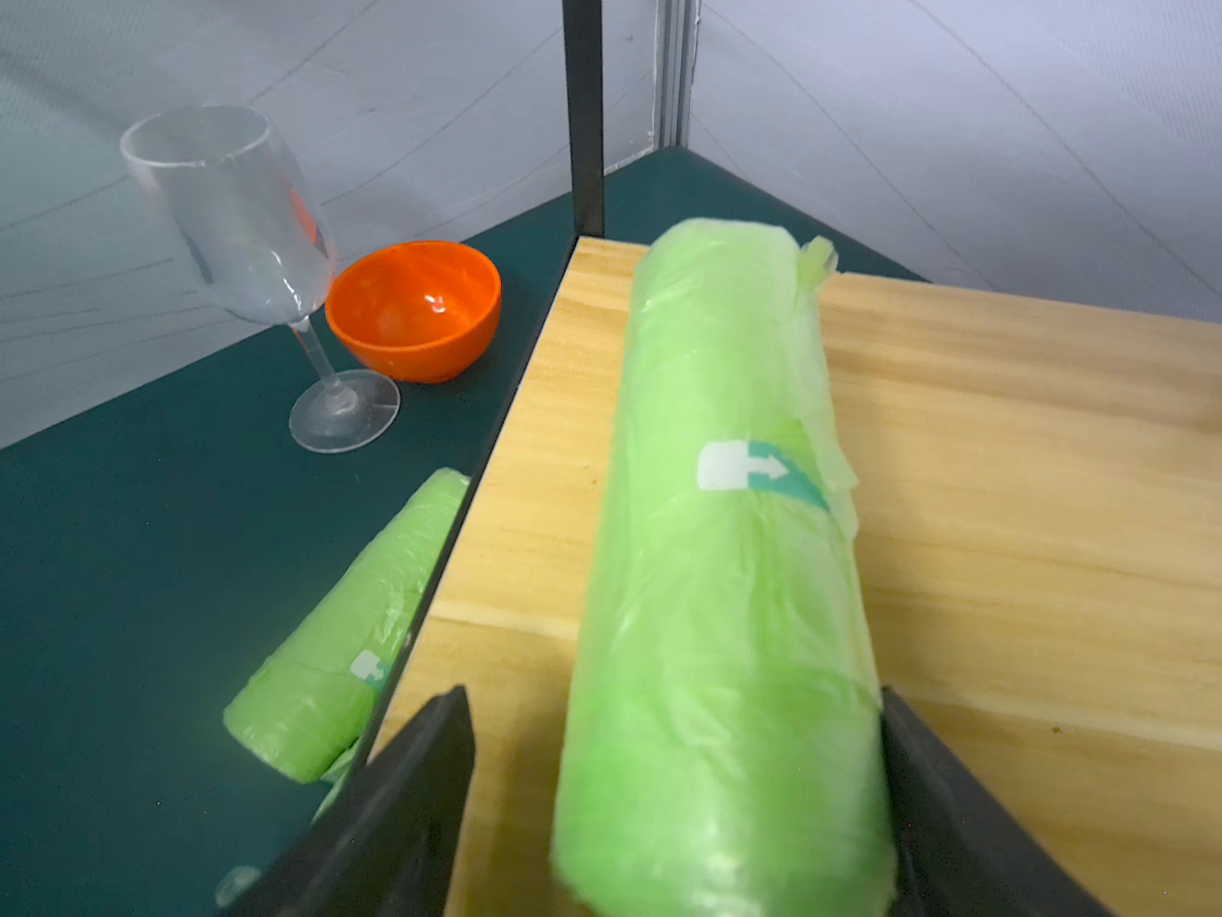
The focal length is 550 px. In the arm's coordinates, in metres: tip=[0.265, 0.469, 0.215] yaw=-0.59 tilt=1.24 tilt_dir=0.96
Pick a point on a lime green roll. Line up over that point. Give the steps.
Lime green roll: at (720, 548)
Spot straight below the gripper: (653, 729)
Error right in the image ≈ 0.008 m
Error up in the image ≈ 0.016 m
Image right, in the arm's axes = (cos(yaw), sin(yaw)) = (cos(-0.59), sin(-0.59)) = (0.831, -0.556)
Image up, in the arm's axes = (-sin(yaw), cos(yaw)) = (0.556, 0.831)
Move = error right · image right + error up · image up = 0.008 · (0.831, -0.556) + 0.016 · (0.556, 0.831) = (0.016, 0.009) m
Target = tip + move = (0.265, 0.469) + (0.016, 0.009) = (0.281, 0.478) m
Distance to move = √(0.016² + 0.009²) = 0.018 m
Lined up already (within 0.02 m)? 0.018 < 0.02, so yes
